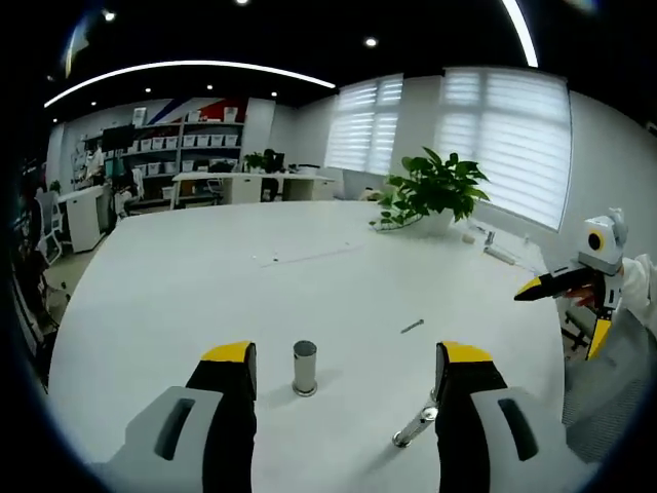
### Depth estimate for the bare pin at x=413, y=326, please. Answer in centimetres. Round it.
30 cm.

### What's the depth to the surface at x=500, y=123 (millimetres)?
1611 mm.

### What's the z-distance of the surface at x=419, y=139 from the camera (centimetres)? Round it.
244 cm.

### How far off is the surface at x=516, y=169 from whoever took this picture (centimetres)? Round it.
161 cm.

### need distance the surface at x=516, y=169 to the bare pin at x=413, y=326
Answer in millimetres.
2364 mm.

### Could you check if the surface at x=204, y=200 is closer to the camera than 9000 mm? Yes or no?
Yes.

